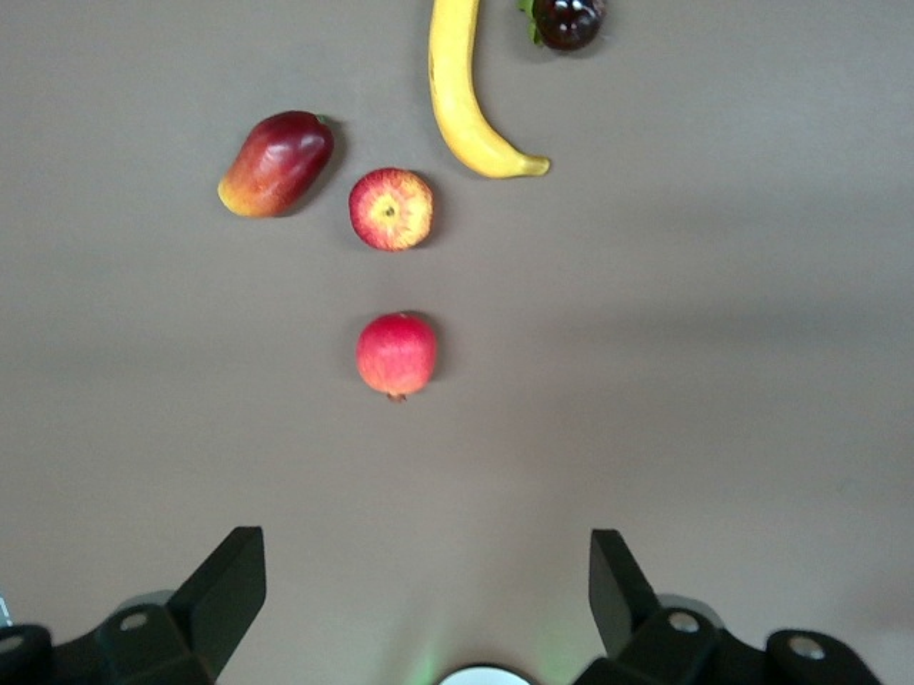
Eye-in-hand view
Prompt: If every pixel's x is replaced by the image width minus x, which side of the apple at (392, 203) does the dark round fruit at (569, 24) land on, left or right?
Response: left

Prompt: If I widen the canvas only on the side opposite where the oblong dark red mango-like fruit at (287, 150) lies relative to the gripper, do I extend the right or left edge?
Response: right

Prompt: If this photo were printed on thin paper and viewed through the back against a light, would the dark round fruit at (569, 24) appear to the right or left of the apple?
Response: left

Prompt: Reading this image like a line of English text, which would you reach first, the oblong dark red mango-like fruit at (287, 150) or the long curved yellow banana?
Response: the oblong dark red mango-like fruit

